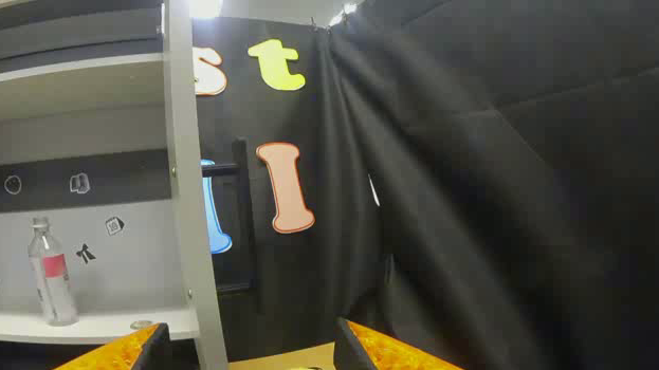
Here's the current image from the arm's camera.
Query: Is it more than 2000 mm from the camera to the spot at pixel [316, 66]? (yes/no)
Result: no
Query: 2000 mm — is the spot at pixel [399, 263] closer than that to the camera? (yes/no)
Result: yes
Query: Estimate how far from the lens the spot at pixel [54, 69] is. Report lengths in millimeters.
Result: about 307 mm
